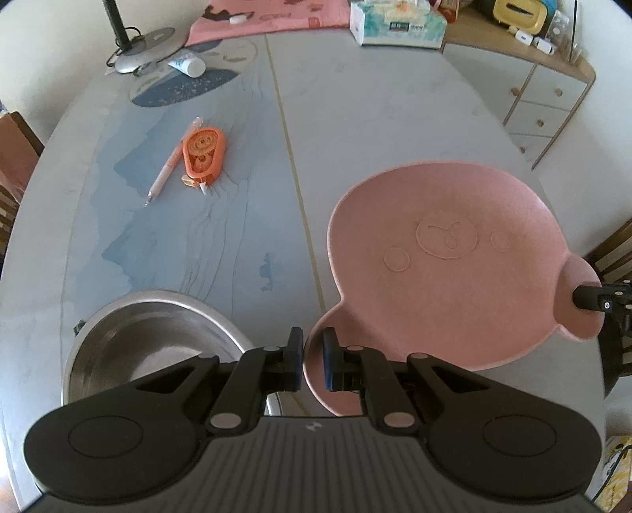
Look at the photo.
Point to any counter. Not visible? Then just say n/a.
<356, 130>
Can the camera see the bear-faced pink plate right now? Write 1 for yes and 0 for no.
1
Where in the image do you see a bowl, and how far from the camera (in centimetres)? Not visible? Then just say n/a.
<150, 347>, 21.5 centimetres
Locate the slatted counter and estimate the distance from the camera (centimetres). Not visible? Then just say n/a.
n/a
